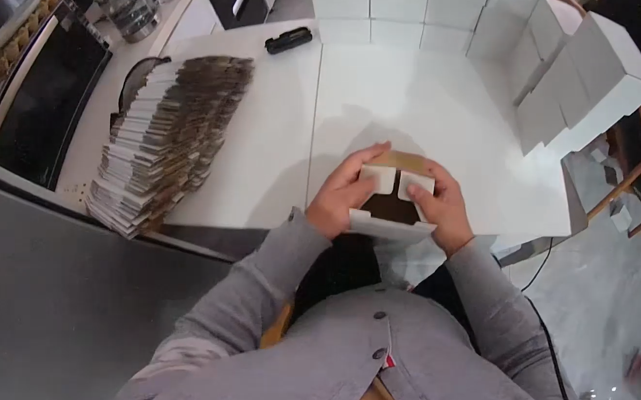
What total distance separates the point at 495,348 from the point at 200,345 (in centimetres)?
41.6

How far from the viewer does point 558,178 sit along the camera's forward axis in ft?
1.56

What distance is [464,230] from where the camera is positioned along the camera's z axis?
1.309ft

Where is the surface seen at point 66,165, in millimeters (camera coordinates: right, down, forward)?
(-695, -99, 589)

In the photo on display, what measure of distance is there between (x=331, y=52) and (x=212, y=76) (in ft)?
0.90

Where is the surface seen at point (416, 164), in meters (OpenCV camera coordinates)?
(0.143, -0.054, 0.429)

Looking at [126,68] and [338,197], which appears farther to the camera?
[126,68]

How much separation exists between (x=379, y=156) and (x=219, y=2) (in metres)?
1.22

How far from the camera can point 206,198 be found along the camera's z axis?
55.9 cm

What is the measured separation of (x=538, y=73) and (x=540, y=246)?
563 mm

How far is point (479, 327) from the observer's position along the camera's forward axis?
1.216 feet

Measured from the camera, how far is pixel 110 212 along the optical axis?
0.43 metres

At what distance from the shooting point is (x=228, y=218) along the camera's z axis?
1.772 ft

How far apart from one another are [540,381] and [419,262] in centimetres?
104.5

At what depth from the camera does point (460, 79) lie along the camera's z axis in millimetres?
560

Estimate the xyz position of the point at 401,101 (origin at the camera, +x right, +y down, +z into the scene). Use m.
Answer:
(0.165, -0.204, 0.578)

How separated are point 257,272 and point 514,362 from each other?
40.4 cm

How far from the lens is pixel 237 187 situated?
0.56 m

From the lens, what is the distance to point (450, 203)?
40.9cm
